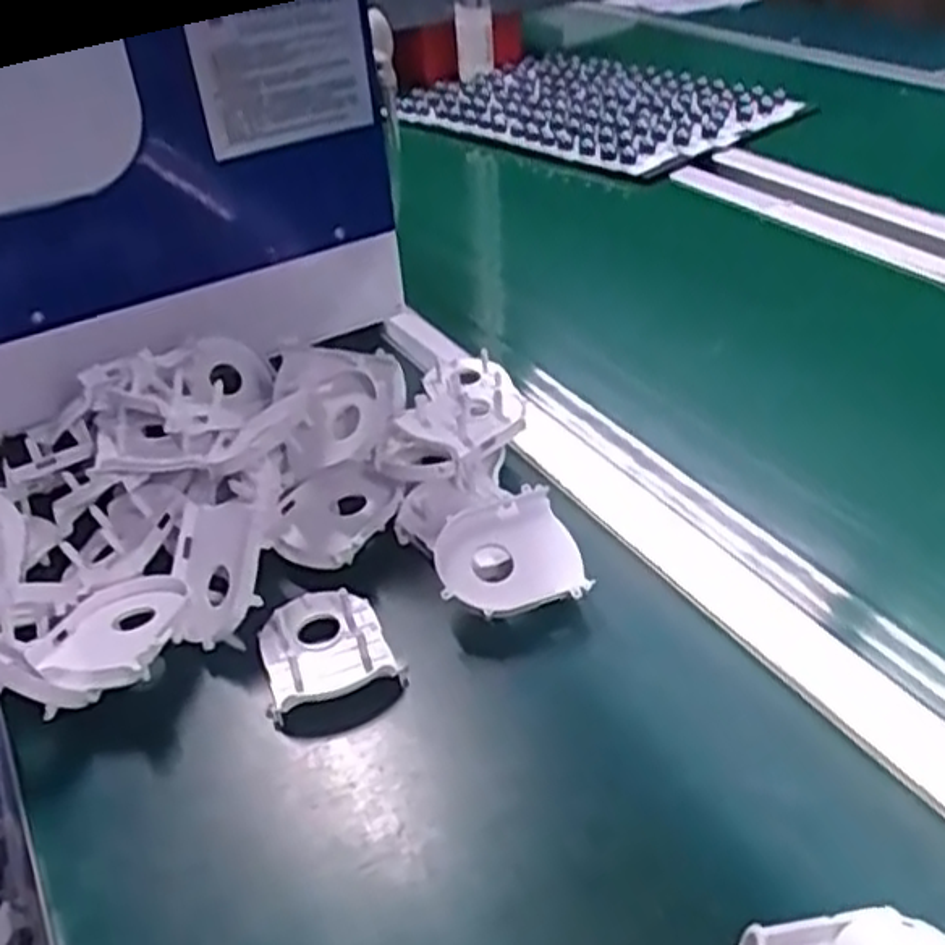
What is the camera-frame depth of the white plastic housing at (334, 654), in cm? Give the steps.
Edge pixels: (267, 714), (405, 669)
Real span across the line of sight: about 7.9 cm
Span in the image = sqrt((405 - 267)^2 + (714 - 669)^2) = 145 px
Focal length: about 950 px
Distance from the camera = focal length * real span / span in the image = 950 * 7.9 / 145 = 51.8 cm
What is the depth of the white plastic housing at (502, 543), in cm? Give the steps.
Edge pixels: (441, 596), (577, 544)
Real span across the line of sight: about 8.3 cm
Span in the image = sqrt((577 - 441)^2 + (596 - 544)^2) = 146 px
Distance from the camera = focal length * real span / span in the image = 950 * 8.3 / 146 = 54.0 cm
